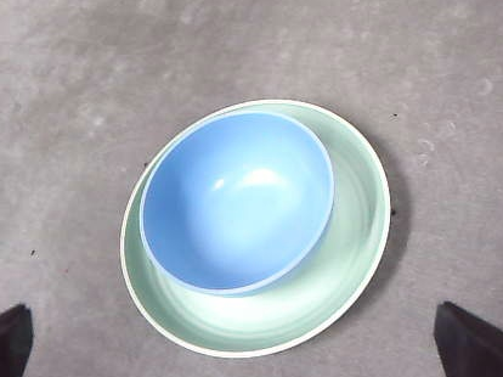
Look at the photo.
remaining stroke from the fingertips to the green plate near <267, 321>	21.0 centimeters
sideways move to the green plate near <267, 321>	Right 2.3 centimeters
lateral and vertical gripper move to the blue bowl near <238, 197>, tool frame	Right 0.4 centimeters, down 8.8 centimeters
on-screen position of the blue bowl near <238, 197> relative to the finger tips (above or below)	Above
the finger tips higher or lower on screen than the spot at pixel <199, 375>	Higher
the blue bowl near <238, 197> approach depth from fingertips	29.1 centimeters
